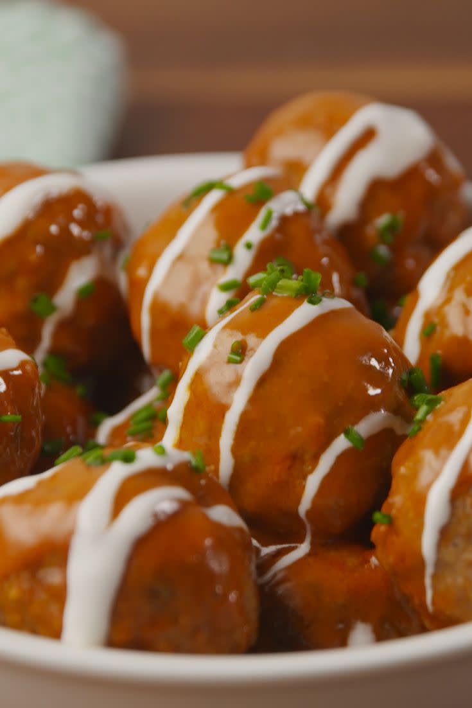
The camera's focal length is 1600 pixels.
Ignore everything else; how wide is the meatball @ (295, 411)?
Answer: 1.6 in
Looking at this photo, what's the depth of the minced green onion @ (206, 189)?
Answer: 11.2 in
